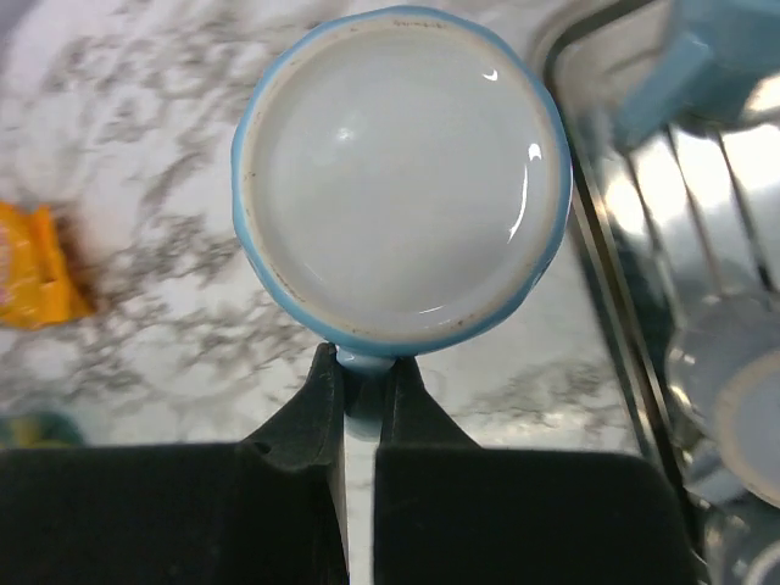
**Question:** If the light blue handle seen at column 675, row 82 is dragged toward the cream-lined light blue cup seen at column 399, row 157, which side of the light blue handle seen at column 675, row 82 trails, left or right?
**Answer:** Right

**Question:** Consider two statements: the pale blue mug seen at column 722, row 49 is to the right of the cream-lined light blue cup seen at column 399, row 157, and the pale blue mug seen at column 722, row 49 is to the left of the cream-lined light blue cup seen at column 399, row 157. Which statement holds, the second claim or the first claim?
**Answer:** The first claim

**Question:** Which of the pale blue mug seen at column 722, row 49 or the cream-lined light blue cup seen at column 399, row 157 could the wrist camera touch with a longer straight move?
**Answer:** The pale blue mug

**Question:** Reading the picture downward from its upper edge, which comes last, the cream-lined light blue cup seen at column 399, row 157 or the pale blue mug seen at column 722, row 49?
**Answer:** The cream-lined light blue cup

